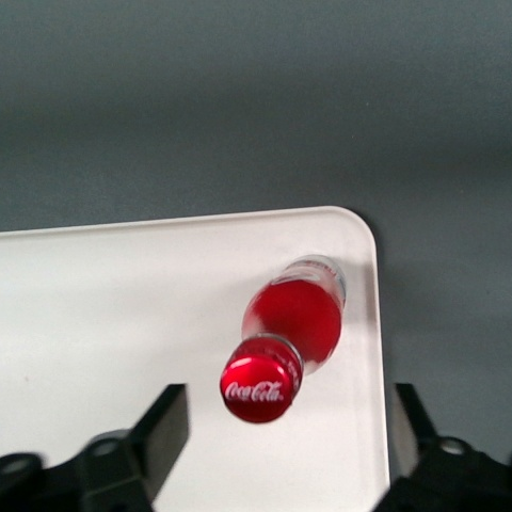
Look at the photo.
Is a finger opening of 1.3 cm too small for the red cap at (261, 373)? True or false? true
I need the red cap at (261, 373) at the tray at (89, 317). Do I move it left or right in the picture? left
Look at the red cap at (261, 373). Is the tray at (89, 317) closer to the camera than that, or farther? farther
